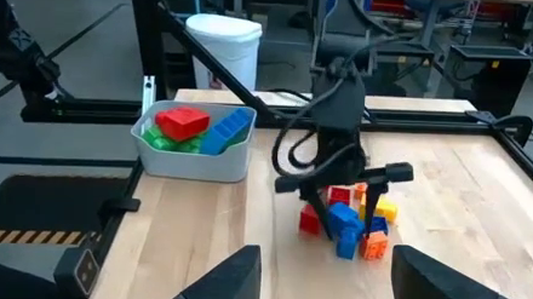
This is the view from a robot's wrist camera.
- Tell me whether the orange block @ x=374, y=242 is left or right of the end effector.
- Right
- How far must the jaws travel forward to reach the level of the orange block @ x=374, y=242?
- 15.1 inches
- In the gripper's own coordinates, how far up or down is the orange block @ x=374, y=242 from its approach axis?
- 7.9 inches down
